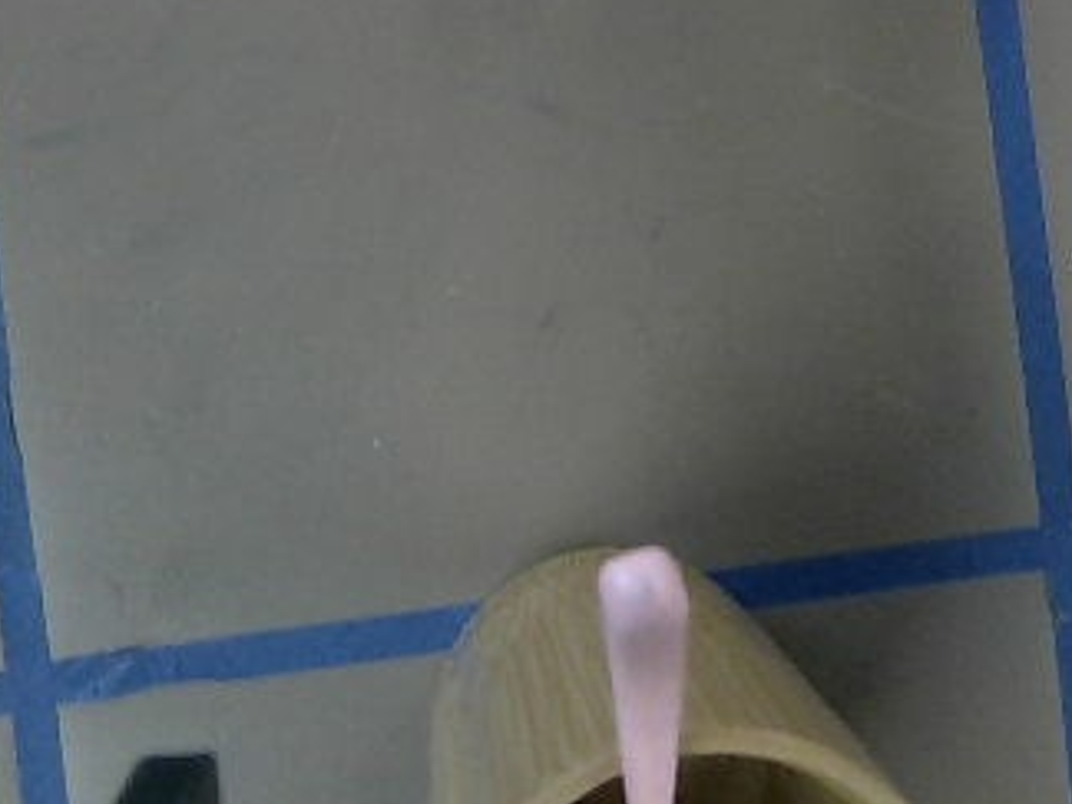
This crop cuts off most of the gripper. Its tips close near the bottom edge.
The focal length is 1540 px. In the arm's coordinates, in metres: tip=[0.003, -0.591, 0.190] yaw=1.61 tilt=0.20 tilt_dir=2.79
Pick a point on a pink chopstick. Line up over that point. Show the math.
Pink chopstick: pixel (643, 699)
Going straight down, the gripper lands at: (655, 727)
Error right in the image ≈ -0.003 m
Error up in the image ≈ 0.006 m
Image right, in the arm's axes = (cos(yaw), sin(yaw)) = (cos(1.61), sin(1.61)) = (-0.039, 0.999)
Image up, in the arm's axes = (-sin(yaw), cos(yaw)) = (-0.999, -0.039)
Move = error right * image right + error up * image up = -0.003 * (-0.039, 0.999) + 0.006 * (-0.999, -0.039) = (-0.006, -0.003) m
Target = tip + move = (0.003, -0.591) + (-0.006, -0.003) = (-0.003, -0.594) m
Length of the move = sqrt((-0.006)^2 + (-0.003)^2) = 0.007 m
Already lined up (within 0.02 m)? 0.007 < 0.02, so yes
